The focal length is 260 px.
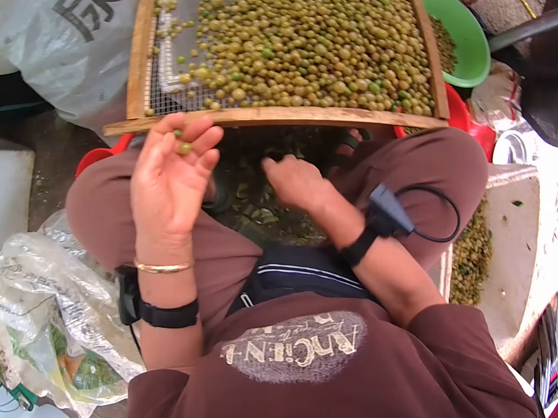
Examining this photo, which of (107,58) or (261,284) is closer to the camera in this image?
(261,284)

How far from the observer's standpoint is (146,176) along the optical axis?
0.677 feet

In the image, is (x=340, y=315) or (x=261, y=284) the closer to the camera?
(x=340, y=315)

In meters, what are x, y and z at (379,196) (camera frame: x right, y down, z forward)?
(0.119, -0.015, 0.297)

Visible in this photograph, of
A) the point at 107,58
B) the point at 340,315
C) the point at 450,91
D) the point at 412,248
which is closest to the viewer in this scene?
the point at 340,315

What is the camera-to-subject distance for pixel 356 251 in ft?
1.002

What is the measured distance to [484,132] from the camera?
2.115 feet

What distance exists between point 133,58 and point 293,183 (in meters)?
0.342

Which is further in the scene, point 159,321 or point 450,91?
point 450,91

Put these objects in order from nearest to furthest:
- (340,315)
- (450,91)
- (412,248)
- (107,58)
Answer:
(340,315) → (412,248) → (107,58) → (450,91)

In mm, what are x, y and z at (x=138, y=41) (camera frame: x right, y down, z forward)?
(-236, -292, 336)

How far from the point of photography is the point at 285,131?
2.141ft

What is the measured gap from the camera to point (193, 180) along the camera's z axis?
25.7 centimetres

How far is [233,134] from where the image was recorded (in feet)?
2.154

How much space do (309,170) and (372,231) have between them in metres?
0.122

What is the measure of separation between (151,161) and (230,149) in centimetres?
46.7

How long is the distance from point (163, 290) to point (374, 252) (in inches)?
9.40

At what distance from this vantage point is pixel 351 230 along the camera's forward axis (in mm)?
309

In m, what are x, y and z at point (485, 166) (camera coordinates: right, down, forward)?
(0.289, -0.060, 0.278)

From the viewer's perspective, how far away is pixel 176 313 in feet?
0.811

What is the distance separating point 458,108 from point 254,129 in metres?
0.579

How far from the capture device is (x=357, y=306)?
0.248 m

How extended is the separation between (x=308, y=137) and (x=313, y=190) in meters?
0.368
